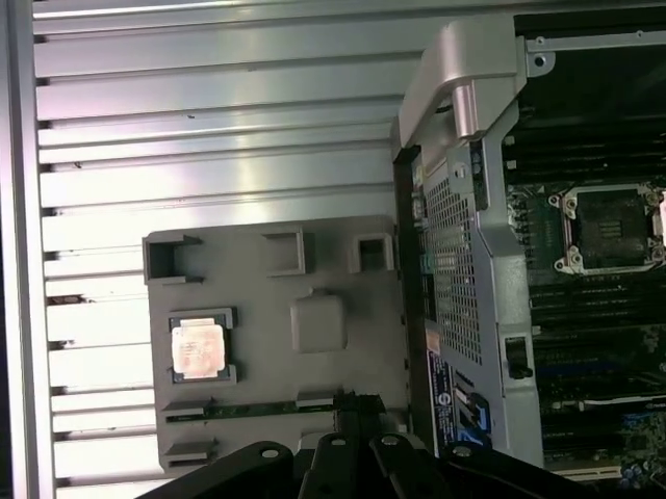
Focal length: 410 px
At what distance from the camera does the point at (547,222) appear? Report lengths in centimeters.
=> I'd say 35.0 cm.
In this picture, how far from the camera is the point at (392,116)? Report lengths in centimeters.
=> Close to 37.0 cm.
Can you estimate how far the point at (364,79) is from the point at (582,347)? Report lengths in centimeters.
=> Around 30.1 cm.
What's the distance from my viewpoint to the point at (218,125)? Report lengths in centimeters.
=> Close to 36.9 cm.
